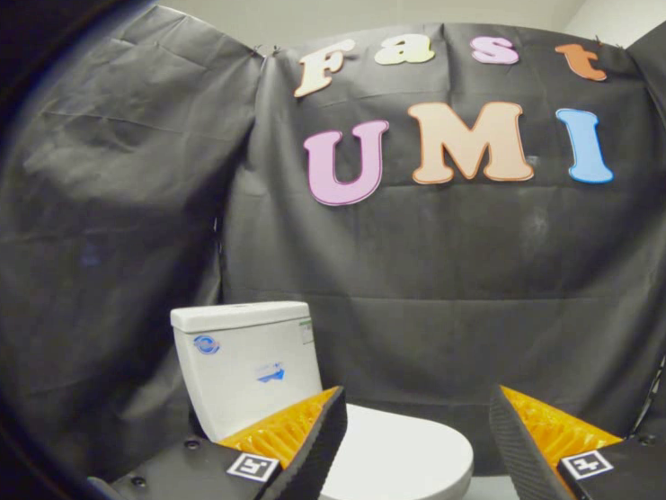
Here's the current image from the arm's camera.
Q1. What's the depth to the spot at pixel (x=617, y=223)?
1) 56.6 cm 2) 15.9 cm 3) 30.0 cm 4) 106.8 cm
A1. 1)

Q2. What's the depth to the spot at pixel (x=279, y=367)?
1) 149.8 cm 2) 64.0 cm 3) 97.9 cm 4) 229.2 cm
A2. 2)

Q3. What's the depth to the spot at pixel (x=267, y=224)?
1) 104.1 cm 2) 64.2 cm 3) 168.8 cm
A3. 1)

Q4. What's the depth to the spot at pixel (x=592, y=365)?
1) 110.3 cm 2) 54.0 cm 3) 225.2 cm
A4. 2)

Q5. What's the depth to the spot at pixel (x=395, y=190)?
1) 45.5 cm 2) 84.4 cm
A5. 2)

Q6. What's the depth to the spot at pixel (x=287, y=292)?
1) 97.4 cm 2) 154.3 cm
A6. 1)

